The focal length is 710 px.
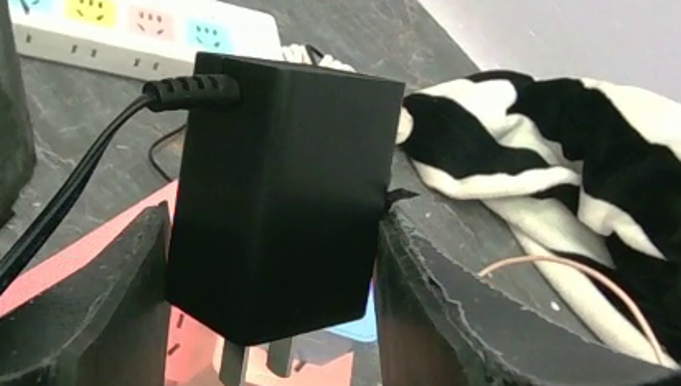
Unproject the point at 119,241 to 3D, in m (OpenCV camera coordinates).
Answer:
(-0.037, 0.008, 0.117)

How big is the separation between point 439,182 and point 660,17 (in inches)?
9.91

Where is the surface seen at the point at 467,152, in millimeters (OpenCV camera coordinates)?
(96, -32, 552)

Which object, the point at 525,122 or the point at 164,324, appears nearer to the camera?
the point at 164,324

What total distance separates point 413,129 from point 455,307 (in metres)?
0.473

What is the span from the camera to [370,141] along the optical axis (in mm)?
131

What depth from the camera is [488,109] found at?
0.564 meters

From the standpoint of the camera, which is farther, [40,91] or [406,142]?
[406,142]

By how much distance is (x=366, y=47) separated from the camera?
25.50 inches

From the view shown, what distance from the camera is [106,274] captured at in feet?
0.332

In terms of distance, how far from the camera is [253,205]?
118 millimetres

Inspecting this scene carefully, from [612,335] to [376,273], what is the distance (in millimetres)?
429

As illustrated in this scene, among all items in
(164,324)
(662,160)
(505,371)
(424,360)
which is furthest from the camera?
(662,160)

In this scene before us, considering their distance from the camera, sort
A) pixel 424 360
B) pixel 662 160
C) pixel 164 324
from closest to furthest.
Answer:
pixel 424 360 → pixel 164 324 → pixel 662 160

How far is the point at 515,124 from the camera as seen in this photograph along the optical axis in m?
0.576

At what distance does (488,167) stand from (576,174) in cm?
6.3

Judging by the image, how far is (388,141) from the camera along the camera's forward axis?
0.135 m

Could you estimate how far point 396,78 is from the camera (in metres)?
0.637

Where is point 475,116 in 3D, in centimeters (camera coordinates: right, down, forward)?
(10.3, -6.0, 55.7)

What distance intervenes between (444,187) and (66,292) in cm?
46.5

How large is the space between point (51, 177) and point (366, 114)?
31.7 centimetres

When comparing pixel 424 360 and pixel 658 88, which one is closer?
pixel 424 360

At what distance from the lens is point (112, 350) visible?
0.090 meters
